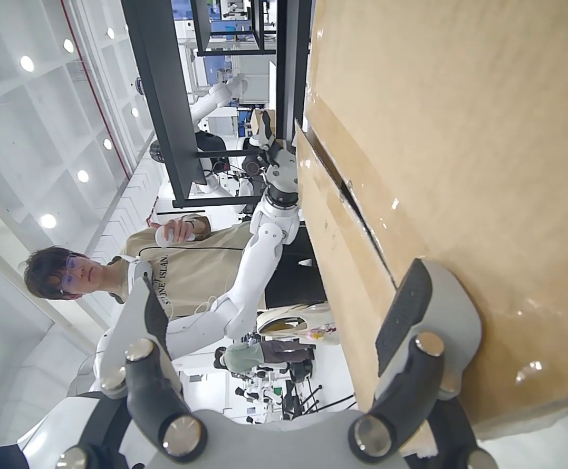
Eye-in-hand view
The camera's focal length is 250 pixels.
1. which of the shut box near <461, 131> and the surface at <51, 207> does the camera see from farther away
surface at <51, 207>
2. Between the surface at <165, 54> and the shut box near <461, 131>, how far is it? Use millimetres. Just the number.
792
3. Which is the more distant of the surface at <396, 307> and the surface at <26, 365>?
surface at <26, 365>
